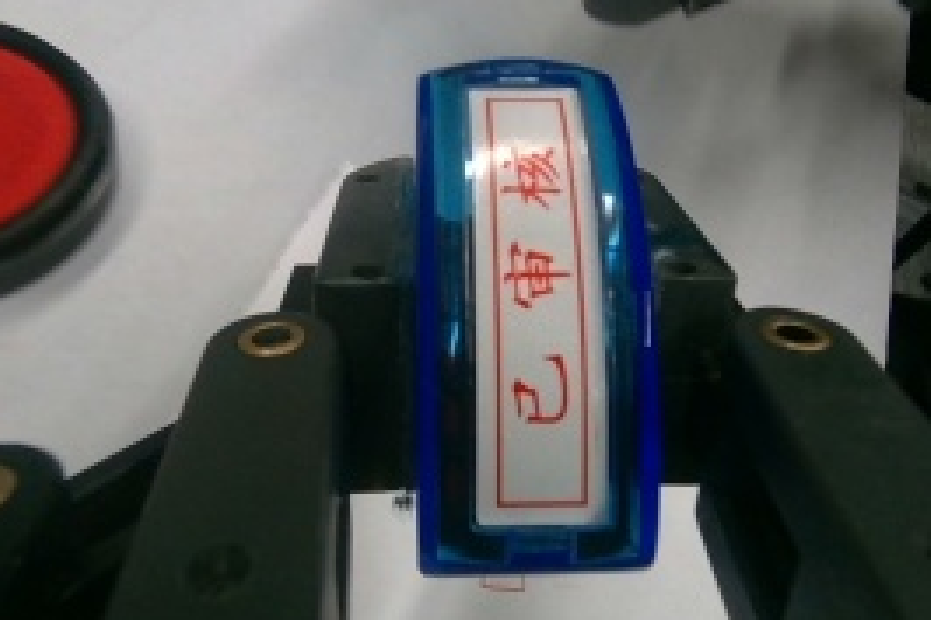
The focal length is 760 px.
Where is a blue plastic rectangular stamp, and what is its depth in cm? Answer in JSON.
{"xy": [540, 422], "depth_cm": 8.0}
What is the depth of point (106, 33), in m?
0.190
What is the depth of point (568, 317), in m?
0.081
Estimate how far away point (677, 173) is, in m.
0.215
